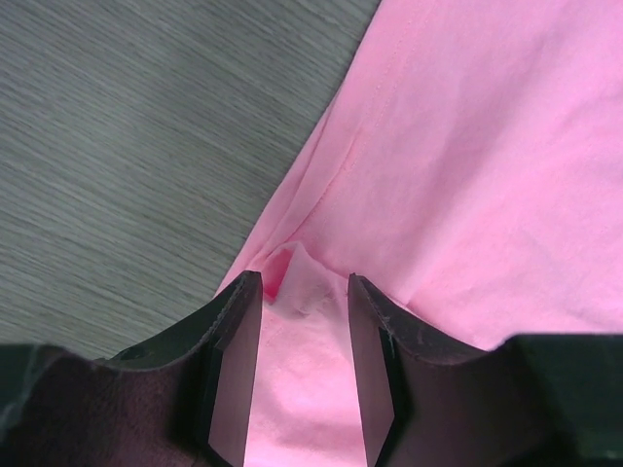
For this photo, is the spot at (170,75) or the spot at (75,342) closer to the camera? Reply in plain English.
The spot at (170,75), I think.
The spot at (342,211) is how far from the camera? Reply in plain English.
Roughly 0.172 meters from the viewpoint.
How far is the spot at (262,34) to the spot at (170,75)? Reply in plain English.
I get 0.040 meters.
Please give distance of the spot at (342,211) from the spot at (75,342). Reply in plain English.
Roughly 0.137 meters.
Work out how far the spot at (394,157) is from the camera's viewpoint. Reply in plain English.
0.169 meters.
